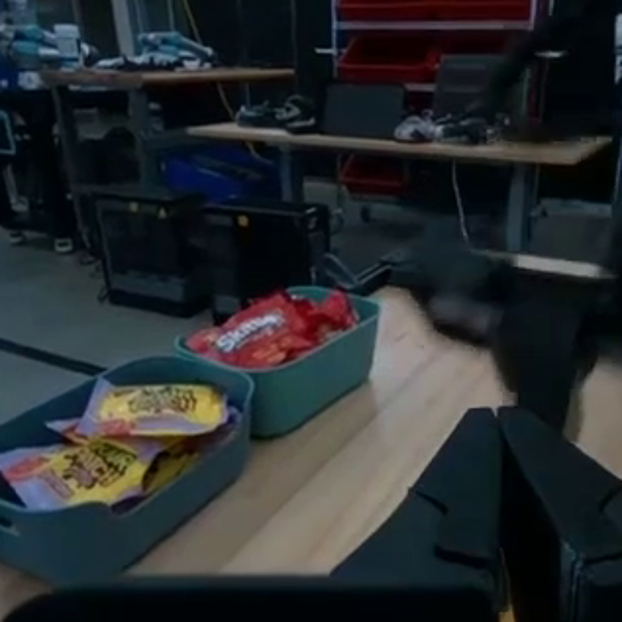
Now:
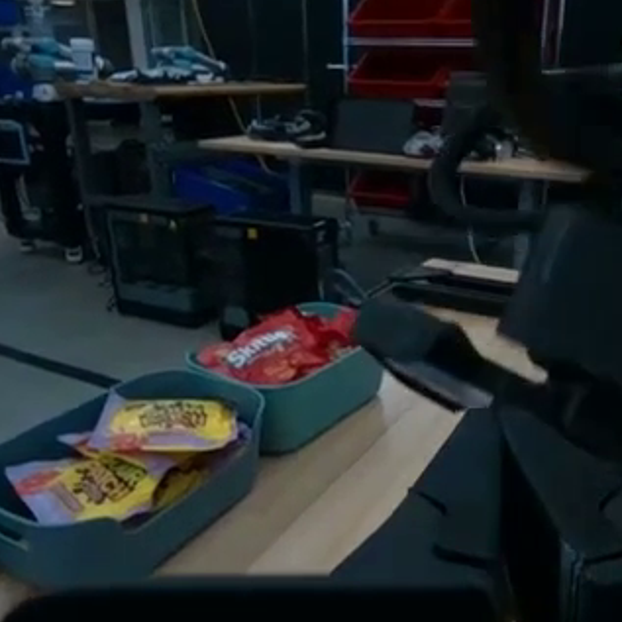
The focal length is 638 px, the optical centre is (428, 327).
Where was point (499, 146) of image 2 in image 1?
[490, 130]
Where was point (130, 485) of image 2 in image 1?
[120, 470]
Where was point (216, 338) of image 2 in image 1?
[208, 325]
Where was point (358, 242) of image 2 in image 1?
[350, 228]
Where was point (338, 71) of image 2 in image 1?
[327, 56]
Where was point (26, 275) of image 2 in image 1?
[16, 266]
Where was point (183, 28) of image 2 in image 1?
[169, 13]
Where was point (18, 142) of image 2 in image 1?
[4, 131]
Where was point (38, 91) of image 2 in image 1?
[23, 79]
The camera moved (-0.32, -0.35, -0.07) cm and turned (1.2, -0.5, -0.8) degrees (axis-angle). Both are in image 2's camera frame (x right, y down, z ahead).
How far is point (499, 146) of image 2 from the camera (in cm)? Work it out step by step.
Same point in image 1: (490, 130)
Lens distortion: small
Without the rotation = (490, 130) rotated by (-1.2, 0.5, 0.8) degrees = (498, 145)
Disparity in x = 498 − 499 = -1 px, too small to triangulate
Depth by eye ≈ 258.3 cm
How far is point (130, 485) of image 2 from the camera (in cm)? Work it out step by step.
Same point in image 1: (120, 470)
Lens distortion: small
Without the rotation = (120, 470) rotated by (-1.2, 0.5, 0.8) degrees = (123, 479)
Disparity in x = 123 − 130 = -7 px, too small to triangulate
Depth by eye ≈ 34.0 cm
